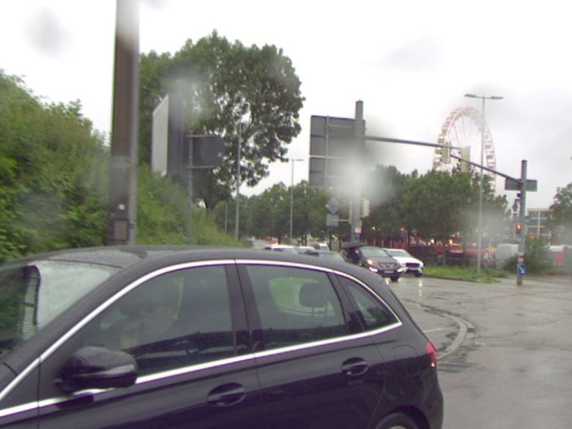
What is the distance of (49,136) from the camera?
1639 centimetres

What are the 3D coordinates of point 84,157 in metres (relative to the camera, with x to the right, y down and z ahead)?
(-4.49, -1.22, 15.89)

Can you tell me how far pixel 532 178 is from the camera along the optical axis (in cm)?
3938

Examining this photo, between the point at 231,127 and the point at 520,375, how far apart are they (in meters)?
32.7

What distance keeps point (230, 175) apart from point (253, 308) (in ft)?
132

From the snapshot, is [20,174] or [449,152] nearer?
[20,174]

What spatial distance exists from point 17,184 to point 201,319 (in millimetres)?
11724

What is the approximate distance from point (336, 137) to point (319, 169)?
4.16 ft

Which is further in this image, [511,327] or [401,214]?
[401,214]

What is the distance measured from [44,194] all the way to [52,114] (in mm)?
5532

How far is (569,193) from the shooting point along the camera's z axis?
6067 centimetres

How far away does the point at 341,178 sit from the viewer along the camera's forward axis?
25572 mm

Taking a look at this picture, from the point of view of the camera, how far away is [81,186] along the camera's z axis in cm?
1511

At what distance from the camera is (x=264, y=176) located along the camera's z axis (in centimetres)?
4770

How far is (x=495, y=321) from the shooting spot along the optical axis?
16593 millimetres

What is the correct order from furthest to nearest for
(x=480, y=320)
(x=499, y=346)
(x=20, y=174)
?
(x=480, y=320) > (x=20, y=174) > (x=499, y=346)

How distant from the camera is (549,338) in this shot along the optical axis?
44.1 ft

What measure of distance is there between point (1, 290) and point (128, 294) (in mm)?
1342

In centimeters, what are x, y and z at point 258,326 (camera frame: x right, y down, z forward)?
(-13, 51, 342)

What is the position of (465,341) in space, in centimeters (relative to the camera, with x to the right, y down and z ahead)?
(323, 223, 1325)

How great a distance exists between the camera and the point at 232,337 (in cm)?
366

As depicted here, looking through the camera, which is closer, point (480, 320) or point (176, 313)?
point (176, 313)

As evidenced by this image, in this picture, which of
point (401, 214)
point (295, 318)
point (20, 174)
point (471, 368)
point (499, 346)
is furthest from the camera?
point (401, 214)
